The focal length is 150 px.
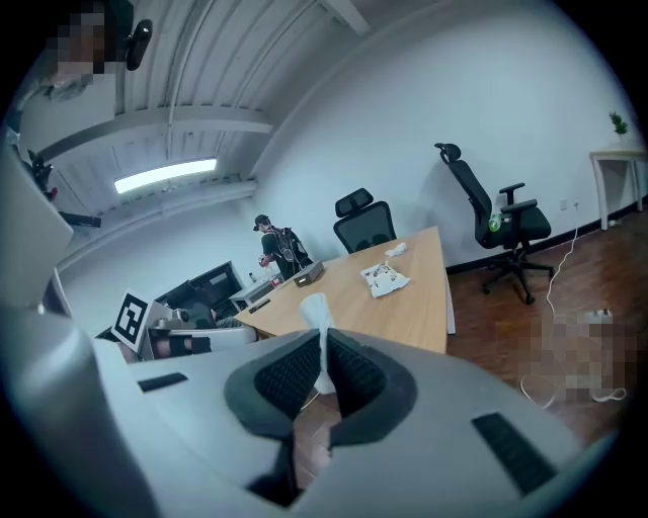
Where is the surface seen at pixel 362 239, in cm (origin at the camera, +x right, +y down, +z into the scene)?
(35.4, -16.2, 135.1)

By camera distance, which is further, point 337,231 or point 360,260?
point 337,231

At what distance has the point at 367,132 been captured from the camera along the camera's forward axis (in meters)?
1.342

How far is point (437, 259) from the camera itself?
0.422 m

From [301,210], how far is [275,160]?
99.1 centimetres

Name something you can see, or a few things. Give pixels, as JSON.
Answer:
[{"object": "white wet wipe", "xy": [316, 315]}]

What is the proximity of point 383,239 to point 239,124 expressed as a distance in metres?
2.271

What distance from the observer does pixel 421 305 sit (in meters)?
0.291

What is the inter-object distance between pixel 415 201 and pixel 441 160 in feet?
1.588

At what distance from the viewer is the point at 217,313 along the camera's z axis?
222.1cm

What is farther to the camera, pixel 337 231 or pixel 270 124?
pixel 270 124

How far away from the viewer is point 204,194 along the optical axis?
2.099 m

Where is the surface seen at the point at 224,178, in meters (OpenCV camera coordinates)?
(-2.141, -1.694, 2.735)

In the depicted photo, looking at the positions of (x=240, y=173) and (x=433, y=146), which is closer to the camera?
(x=433, y=146)

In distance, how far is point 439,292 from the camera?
0.949 feet

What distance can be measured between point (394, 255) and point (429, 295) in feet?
1.229

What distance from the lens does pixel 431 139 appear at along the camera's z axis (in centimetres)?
103.6

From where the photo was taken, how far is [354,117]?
4.363 ft
